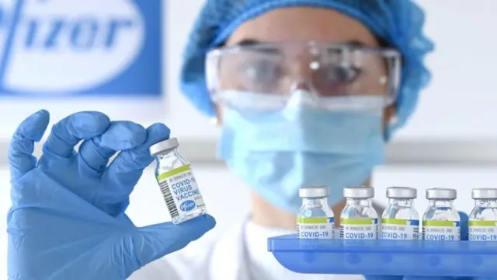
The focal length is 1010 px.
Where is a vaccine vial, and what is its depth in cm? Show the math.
Location: (177, 182)
Opposite edges: (161, 141), (190, 218)
Size in pixels = sqrt((190 - 161)**2 + (218 - 141)**2) = 82 px
Real size ~ 4.4 cm
Depth = focal length * real size / size in pixels = 1010 * 4.4 / 82 = 54.2 cm
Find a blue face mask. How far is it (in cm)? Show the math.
Location: (302, 148)
Opposite edges: (218, 153), (383, 145)
Size in pixels = sqrt((383 - 218)**2 + (153 - 145)**2) = 165 px
Real size ~ 11.7 cm
Depth = focal length * real size / size in pixels = 1010 * 11.7 / 165 = 71.6 cm
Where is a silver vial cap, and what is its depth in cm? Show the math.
Location: (163, 146)
Opposite edges: (149, 151), (177, 141)
Size in pixels = sqrt((177 - 149)**2 + (151 - 141)**2) = 30 px
Real size ~ 1.6 cm
Depth = focal length * real size / size in pixels = 1010 * 1.6 / 30 = 53.9 cm
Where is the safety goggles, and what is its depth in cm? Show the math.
Location: (300, 73)
Opposite edges: (206, 75), (398, 73)
Size in pixels = sqrt((398 - 206)**2 + (75 - 73)**2) = 192 px
Real size ~ 13.9 cm
Depth = focal length * real size / size in pixels = 1010 * 13.9 / 192 = 73.1 cm
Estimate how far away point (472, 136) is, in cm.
89.4
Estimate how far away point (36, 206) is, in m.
0.58
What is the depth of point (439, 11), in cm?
90.3
